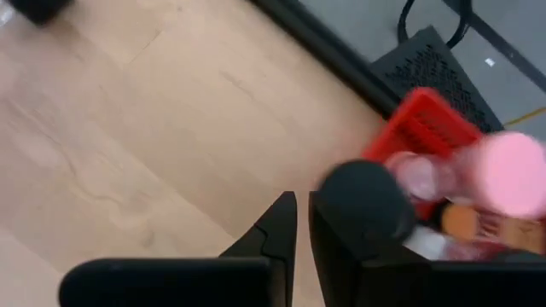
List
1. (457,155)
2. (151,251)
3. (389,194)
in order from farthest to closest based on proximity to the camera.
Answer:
(151,251) > (457,155) > (389,194)

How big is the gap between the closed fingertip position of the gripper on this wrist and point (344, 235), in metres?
0.040

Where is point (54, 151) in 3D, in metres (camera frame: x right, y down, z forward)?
(-0.165, -0.004, 0.206)

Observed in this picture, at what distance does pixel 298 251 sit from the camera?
8.67 inches

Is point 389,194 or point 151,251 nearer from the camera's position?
point 389,194

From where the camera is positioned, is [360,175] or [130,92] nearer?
[360,175]

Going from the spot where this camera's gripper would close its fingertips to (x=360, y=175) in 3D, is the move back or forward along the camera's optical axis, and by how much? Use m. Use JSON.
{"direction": "forward", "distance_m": 0.023}

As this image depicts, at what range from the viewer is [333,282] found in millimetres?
76

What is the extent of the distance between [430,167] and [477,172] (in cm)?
4.2

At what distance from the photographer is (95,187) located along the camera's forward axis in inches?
8.14

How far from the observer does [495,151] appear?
13.9 centimetres

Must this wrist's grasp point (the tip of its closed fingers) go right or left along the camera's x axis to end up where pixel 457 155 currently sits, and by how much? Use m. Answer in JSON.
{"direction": "right", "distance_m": 0.093}

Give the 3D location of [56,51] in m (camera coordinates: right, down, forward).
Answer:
(-0.170, -0.081, 0.214)

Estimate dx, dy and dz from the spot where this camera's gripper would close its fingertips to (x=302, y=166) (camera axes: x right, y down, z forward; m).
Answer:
(0.012, -0.010, 0.119)

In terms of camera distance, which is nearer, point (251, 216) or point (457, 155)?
point (457, 155)

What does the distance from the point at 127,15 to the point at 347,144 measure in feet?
0.688

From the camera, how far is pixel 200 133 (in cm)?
22.1

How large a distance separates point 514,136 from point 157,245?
0.234 meters

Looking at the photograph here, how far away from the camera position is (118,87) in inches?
8.53

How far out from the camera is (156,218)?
0.688ft

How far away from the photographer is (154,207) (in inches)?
8.29

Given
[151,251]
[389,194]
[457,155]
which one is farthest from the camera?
[151,251]

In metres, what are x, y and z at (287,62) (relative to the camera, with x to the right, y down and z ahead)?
(0.011, -0.080, 0.236)

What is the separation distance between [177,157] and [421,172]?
6.98 inches

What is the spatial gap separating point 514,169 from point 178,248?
215 millimetres

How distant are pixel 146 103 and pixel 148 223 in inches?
3.67

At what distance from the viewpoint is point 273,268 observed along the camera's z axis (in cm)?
3.6
